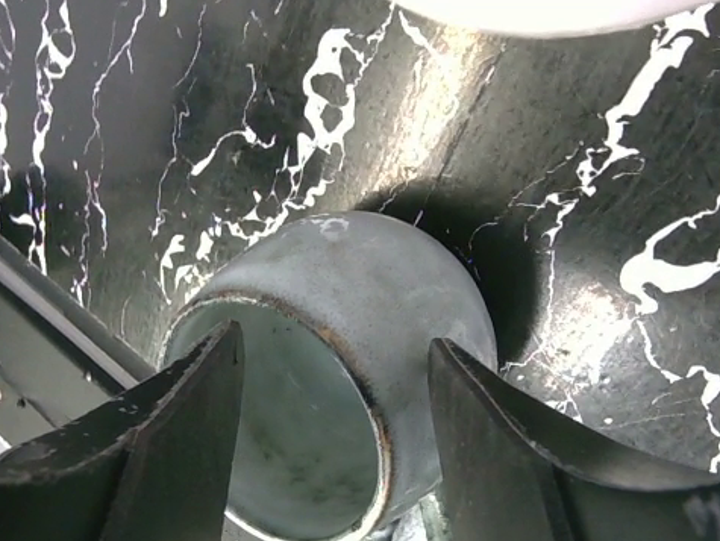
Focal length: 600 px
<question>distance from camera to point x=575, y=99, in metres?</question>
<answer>0.180 m</answer>
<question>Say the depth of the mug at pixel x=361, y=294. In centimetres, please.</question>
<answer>15.4 cm</answer>
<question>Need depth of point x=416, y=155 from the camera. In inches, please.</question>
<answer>8.3 in</answer>
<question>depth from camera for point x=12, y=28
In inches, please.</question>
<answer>11.7 in</answer>
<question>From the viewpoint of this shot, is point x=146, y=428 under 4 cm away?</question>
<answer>No</answer>
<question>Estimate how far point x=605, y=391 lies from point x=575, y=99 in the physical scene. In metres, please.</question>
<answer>0.096 m</answer>
